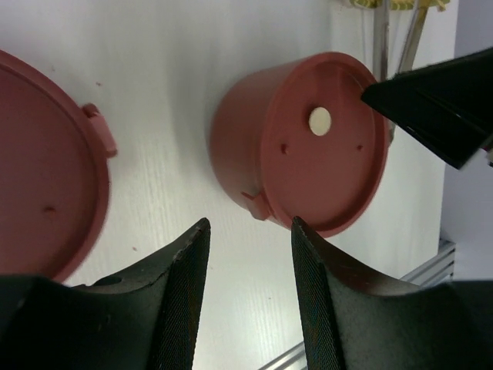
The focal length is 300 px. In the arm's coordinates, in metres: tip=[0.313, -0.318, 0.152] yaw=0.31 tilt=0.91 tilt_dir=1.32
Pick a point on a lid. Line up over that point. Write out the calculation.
Lid: pixel (54, 169)
Where the gripper would land: (159, 188)
Gap right in the picture ≈ -0.077 m
Gap up in the picture ≈ 0.025 m
Picture right, in the arm's axes = (cos(yaw), sin(yaw)) = (cos(0.31), sin(0.31)) = (0.952, 0.305)
Picture up, in the arm's axes = (-sin(yaw), cos(yaw)) = (-0.305, 0.952)
Move = gap right · picture right + gap up · picture up = -0.077 · (0.952, 0.305) + 0.025 · (-0.305, 0.952) = (-0.081, 0.000) m
Goal = tip + move = (0.313, -0.318) + (-0.081, 0.000) = (0.232, -0.318) m
Distance to move = √((-0.081)² + 0.000²) = 0.081 m
Already lined up (within 0.02 m)? 0.081 ≥ 0.02, so no
